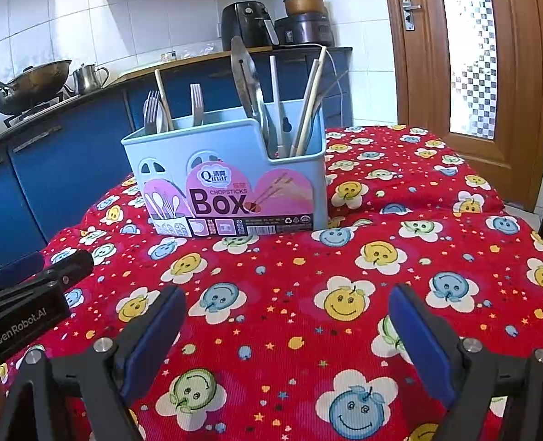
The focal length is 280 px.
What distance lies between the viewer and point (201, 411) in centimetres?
12.0

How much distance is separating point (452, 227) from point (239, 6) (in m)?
1.331

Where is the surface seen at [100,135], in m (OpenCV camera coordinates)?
(-0.478, -0.231, 0.650)

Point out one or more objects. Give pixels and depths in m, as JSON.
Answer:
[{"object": "metal spatula", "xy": [246, 75], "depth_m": 0.235}]

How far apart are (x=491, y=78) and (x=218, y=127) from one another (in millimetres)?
1421

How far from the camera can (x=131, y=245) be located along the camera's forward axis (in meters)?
0.276

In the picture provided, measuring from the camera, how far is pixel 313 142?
24.8 cm

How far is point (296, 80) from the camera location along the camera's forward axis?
3.759ft

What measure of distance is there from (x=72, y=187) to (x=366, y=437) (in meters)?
0.820

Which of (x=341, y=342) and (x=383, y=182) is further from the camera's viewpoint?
(x=383, y=182)

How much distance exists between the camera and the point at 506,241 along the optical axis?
0.175 m

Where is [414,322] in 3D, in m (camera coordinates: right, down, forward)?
(0.046, 0.034, 0.079)

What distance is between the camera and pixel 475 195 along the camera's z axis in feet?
0.820

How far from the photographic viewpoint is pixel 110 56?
37.44 inches

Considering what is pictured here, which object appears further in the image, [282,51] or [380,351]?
[282,51]

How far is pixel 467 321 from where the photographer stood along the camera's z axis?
13.0 cm

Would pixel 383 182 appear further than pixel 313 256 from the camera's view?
Yes

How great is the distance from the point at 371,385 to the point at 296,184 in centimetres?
16.1
